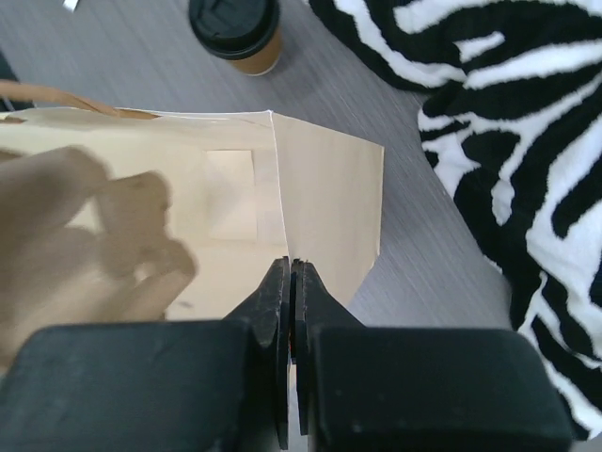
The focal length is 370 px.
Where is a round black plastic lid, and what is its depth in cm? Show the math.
Location: (232, 28)
Edges: (193, 29), (275, 29)
Apparent size = 275 - 193 = 82 px
Physical size: about 7.7 cm
Depth = focal length * physical size / apparent size = 370 * 7.7 / 82 = 34.7 cm
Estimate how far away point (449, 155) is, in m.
0.395
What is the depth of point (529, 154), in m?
0.299
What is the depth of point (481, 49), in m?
0.284
